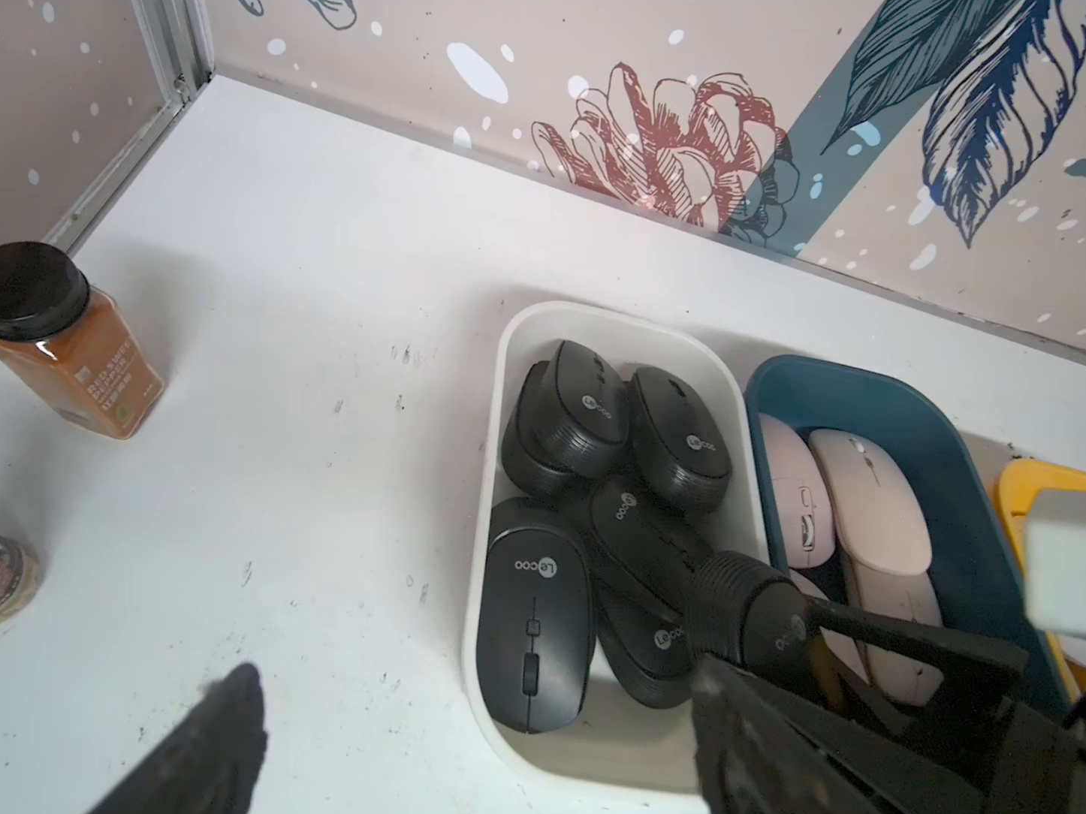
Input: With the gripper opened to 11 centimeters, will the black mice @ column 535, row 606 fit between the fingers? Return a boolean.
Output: True
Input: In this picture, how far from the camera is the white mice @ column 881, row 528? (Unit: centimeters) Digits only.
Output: 33.0
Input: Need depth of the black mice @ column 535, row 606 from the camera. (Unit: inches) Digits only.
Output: 9.6
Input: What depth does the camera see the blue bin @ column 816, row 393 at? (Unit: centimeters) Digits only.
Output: 37.5
